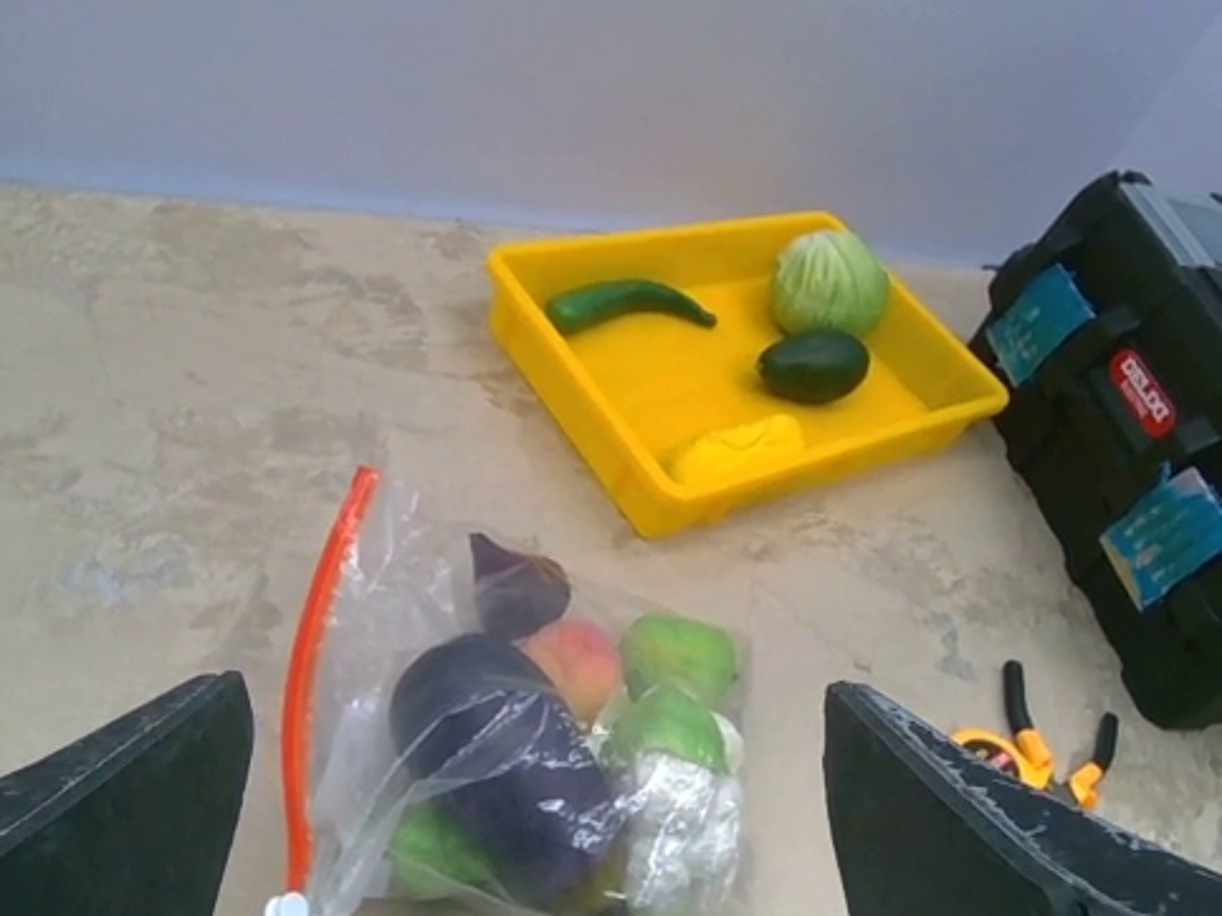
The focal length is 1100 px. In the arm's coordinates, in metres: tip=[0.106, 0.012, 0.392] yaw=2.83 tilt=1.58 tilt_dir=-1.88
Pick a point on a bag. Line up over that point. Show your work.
Bag: pixel (509, 704)
Spot straight below the gripper: below the picture
Offset right in the picture: about 0.058 m
Offset up in the picture: about 0.175 m
Picture right, in the arm's axes = (cos(yaw), sin(yaw)) = (cos(2.83), sin(2.83)) = (-0.952, 0.307)
Picture up, in the arm's axes = (-sin(yaw), cos(yaw)) = (-0.307, -0.952)
Move = offset right * picture right + offset up * picture up = 0.058 * (-0.952, 0.307) + 0.175 * (-0.307, -0.952) = (-0.109, -0.149) m
New position = tip + move = (0.106, 0.012) + (-0.109, -0.149) = (-0.003, -0.137) m
Length of the move = sqrt((-0.109)^2 + (-0.149)^2) = 0.185 m
Lined up already (within 0.02 m)? 0.185 >= 0.02, so no
